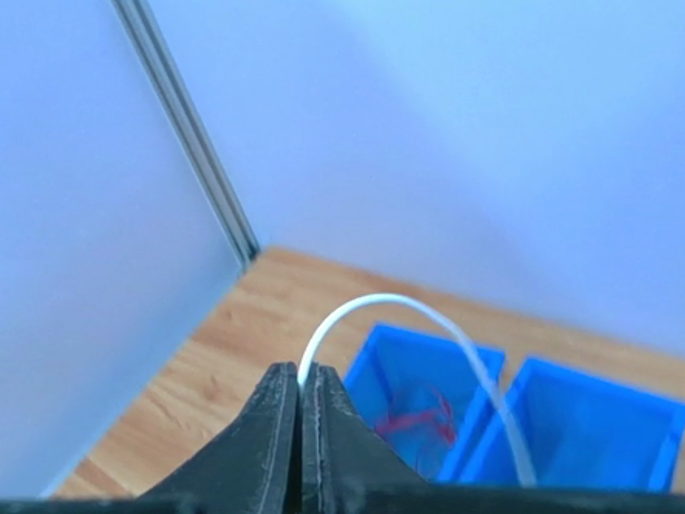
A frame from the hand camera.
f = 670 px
**Distance of the surface at (113, 19) from the lens?**
84.2 centimetres

**Not the pixel distance, the real one: how far is the surface at (11, 79) from the surface at (189, 316)?**
44.6 centimetres

**how far away is the surface at (300, 110) from the camera in this shot**
82.3 centimetres

**Roughly how far is the surface at (62, 493) from the surface at (613, 363) in the actual scene?**
70.7 centimetres

